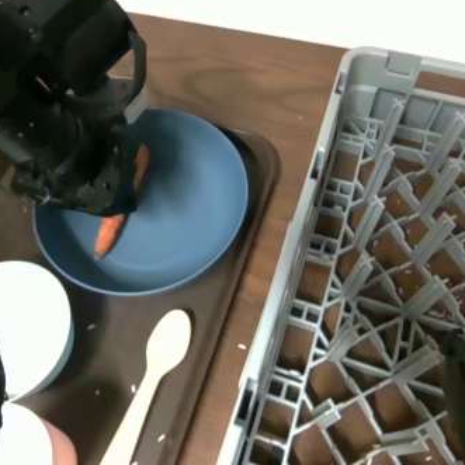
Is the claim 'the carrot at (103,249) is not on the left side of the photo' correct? no
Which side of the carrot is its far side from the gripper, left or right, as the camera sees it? left
